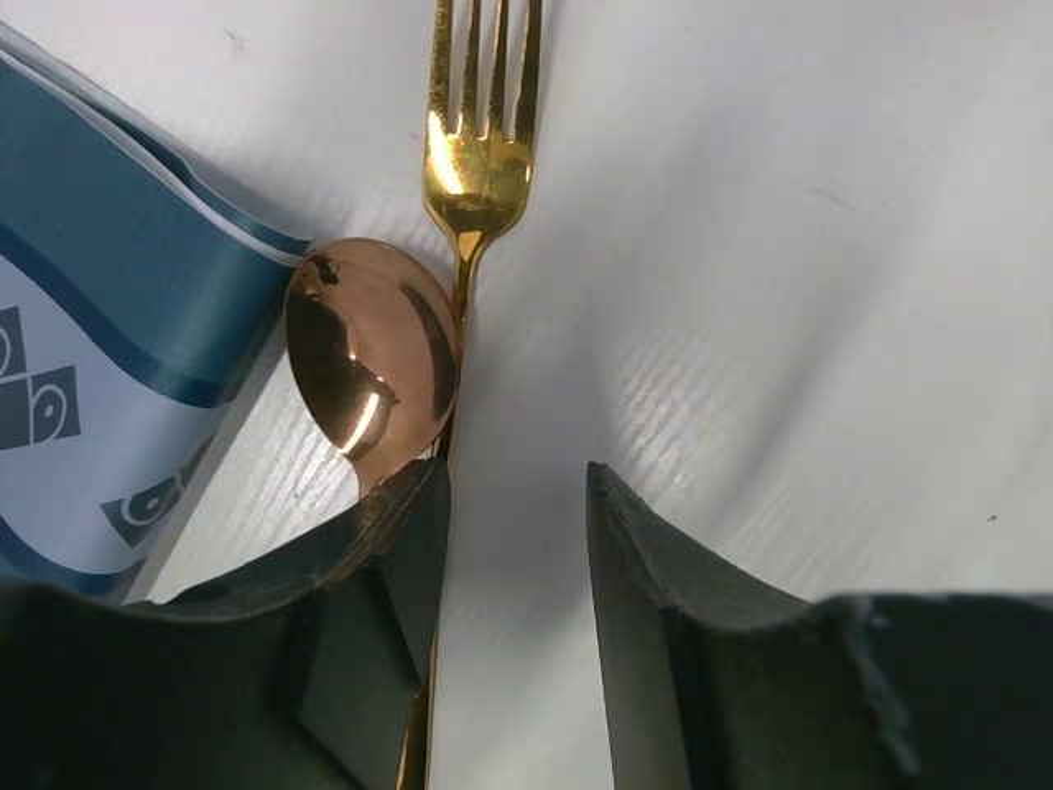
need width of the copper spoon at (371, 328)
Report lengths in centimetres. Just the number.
3.5
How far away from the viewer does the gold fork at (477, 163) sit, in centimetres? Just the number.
14.0
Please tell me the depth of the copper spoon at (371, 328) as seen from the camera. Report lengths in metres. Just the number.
0.125
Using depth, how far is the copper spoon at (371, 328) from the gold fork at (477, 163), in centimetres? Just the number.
4.5
